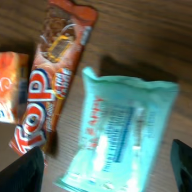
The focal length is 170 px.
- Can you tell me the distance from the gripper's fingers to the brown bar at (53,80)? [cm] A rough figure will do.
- approx. 10 centimetres
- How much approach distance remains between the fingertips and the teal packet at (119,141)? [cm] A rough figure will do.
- approx. 4 centimetres
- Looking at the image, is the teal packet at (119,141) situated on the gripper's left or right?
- right
